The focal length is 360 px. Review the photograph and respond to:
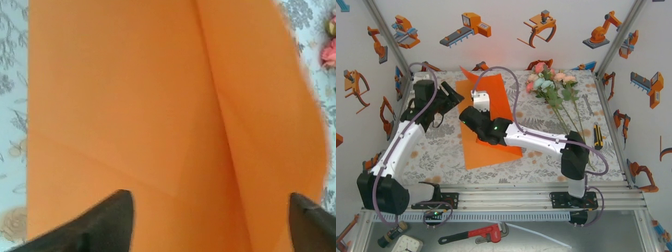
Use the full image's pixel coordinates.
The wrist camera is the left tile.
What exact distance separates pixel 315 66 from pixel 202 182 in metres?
0.265

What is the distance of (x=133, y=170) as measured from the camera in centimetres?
37.5

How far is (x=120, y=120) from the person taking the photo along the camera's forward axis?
371 millimetres

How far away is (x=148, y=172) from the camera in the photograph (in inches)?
15.08

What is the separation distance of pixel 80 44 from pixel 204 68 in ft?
0.464

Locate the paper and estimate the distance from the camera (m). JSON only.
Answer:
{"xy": [128, 98], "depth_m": 0.377}

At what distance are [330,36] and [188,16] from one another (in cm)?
26.7

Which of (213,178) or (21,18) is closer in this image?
(21,18)

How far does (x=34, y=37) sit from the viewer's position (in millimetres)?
336

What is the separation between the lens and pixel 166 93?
39.9 cm

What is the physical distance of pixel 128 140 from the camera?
0.374 metres

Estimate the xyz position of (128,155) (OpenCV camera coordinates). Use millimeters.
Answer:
(-39, 31, 374)

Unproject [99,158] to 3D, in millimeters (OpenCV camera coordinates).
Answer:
(-66, 33, 358)

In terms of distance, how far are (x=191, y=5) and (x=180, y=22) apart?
2.7cm

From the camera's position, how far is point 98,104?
1.185ft

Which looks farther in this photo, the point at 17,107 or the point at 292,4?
the point at 292,4

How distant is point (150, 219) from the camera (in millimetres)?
381

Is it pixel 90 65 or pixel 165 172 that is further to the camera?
pixel 165 172
